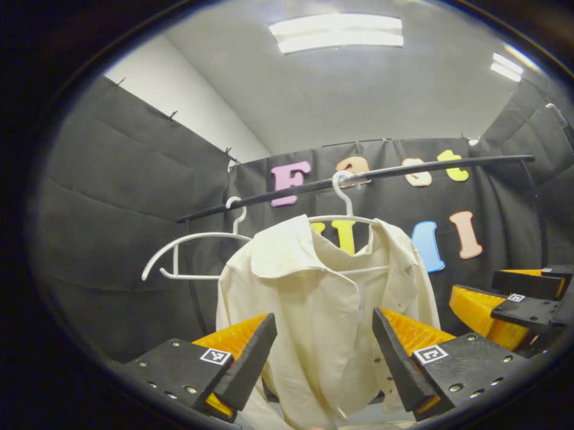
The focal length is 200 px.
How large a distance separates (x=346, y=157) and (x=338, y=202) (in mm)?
358

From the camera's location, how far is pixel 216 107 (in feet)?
5.00

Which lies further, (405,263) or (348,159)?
(348,159)

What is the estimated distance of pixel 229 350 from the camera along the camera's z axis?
7.9cm

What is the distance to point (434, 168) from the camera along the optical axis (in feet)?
0.89

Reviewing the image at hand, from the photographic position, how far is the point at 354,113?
1.85 metres

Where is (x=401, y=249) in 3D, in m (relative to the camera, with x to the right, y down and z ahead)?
(0.197, 0.069, 0.284)

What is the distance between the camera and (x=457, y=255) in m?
0.62

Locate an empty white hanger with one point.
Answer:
(191,257)

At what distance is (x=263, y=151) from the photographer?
2390 mm

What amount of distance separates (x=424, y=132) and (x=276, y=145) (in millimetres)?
2072

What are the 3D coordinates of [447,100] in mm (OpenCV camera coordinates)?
(1757, -1569, 1214)

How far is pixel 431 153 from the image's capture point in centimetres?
86.9

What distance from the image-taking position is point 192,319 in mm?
767

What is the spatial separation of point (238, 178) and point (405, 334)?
56.45 inches

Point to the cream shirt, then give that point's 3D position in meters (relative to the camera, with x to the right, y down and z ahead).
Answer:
(322,298), at (0.041, 0.120, 0.216)

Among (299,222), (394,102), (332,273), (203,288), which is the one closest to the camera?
(332,273)

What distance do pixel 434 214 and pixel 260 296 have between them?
3.130ft

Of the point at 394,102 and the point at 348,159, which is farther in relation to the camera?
the point at 394,102
